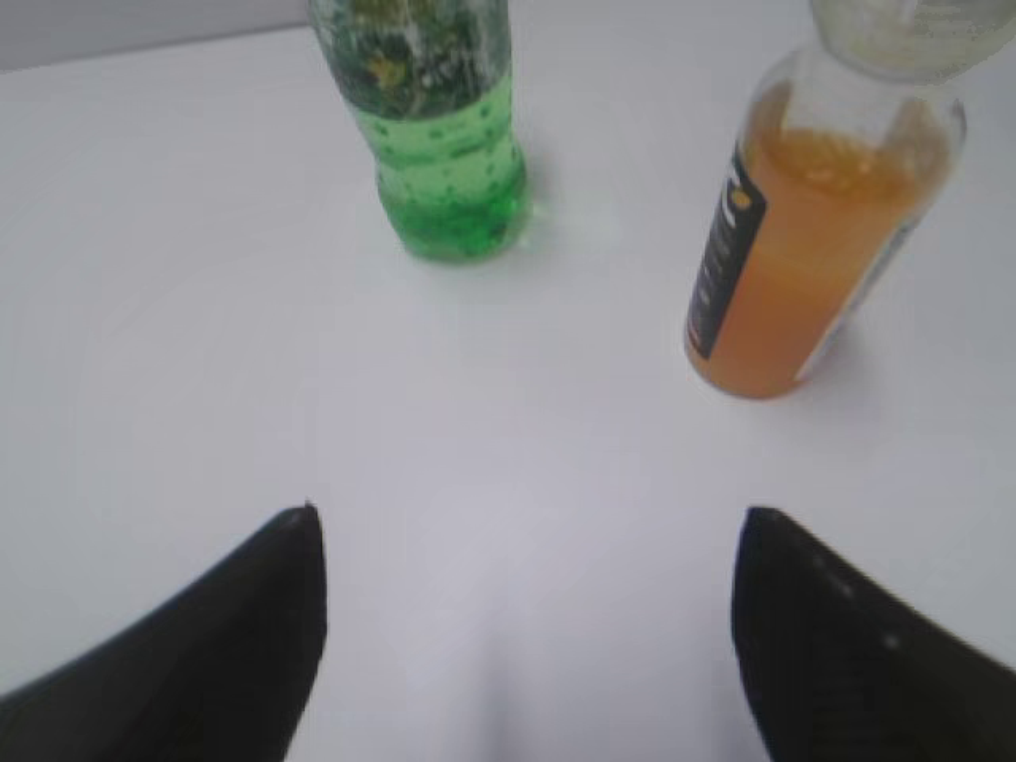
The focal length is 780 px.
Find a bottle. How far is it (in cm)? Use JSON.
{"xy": [770, 297], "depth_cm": 21.7}
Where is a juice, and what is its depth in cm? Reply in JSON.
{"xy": [842, 199], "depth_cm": 17.2}
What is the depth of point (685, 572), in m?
0.26
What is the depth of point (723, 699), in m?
0.24
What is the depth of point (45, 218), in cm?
33.2
